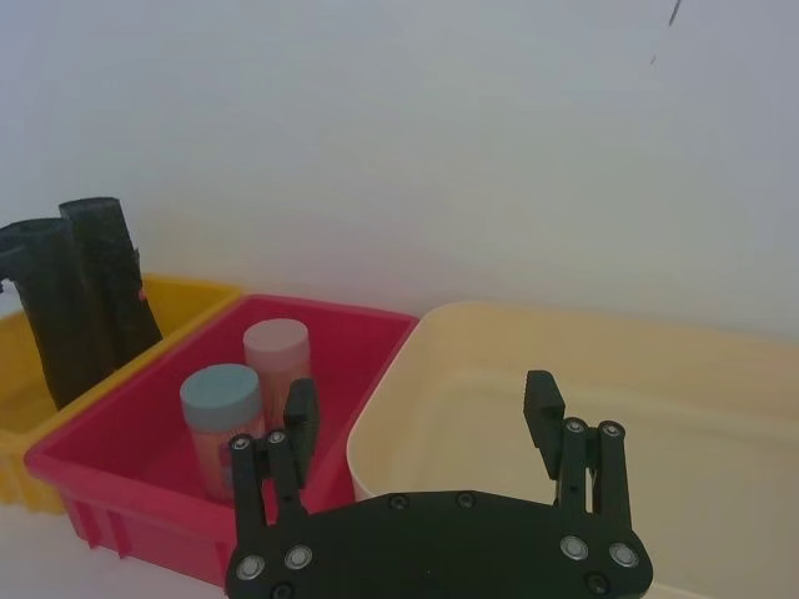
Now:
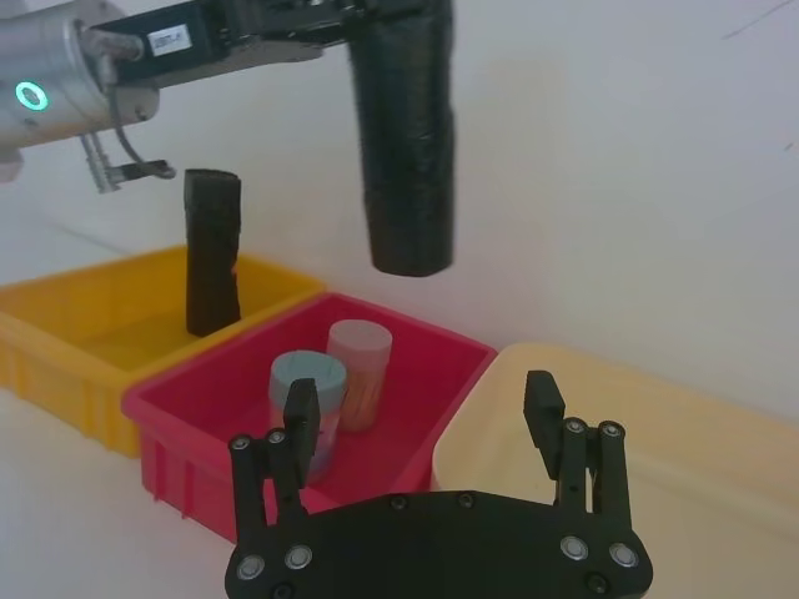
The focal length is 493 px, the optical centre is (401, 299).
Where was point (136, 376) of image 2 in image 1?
[39, 433]
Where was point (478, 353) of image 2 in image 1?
[398, 325]
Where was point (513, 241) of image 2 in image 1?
[412, 207]
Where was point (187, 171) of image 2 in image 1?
[62, 206]
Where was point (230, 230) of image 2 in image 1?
[123, 256]
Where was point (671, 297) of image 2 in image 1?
[570, 232]
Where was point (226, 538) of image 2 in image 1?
[172, 569]
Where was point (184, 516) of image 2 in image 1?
[122, 556]
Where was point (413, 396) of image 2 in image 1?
[348, 379]
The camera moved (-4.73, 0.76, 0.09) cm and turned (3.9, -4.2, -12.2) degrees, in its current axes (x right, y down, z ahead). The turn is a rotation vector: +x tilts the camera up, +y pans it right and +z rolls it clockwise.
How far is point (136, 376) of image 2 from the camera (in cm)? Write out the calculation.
In image 1: (39, 433)
Lens distortion: small
Corrected for the turn = (39, 433) rotated by (-3.9, 4.2, 12.2) degrees = (64, 388)
Parallax in x = 64 - 136 = -72 px
Pixels from centre = 64 - 401 = -337 px
Depth = (focal length * move right - pixels from centre * move ahead) / parallax = (493 * (-4.73) - (-337) * 0.09) / (-72) = (-2331.89 - (-30.33)) / (-72) = -2301.56 / (-72) = 32.0 cm
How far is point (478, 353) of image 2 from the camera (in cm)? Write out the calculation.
In image 1: (398, 325)
Lens distortion: small
Corrected for the turn = (398, 325) rotated by (-3.9, 4.2, 12.2) degrees = (425, 361)
Parallax in x = 425 - 478 = -53 px
Pixels from centre = 425 - 401 = 24 px
Depth = (focal length * move right - pixels from centre * move ahead) / parallax = (493 * (-4.73) - 24 * 0.09) / (-53) = (-2331.89 - 2.16) / (-53) = -2334.05 / (-53) = 44.0 cm
